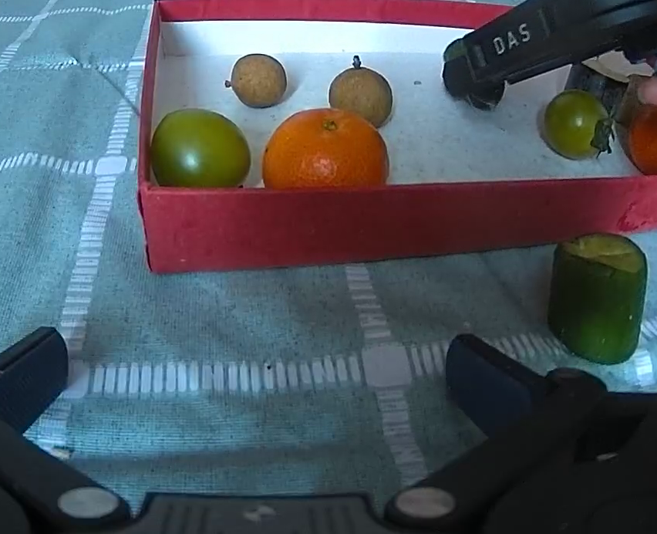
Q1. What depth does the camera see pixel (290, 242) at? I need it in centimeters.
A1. Estimated at 18 centimeters.

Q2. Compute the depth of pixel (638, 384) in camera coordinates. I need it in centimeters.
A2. Roughly 17 centimeters.

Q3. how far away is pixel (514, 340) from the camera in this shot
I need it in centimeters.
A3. Its depth is about 18 centimeters.

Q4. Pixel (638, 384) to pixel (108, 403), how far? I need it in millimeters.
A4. Around 162 millimeters.

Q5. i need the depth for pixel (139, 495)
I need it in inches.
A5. It's roughly 5 inches from the lens.

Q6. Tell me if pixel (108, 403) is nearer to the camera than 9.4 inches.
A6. yes

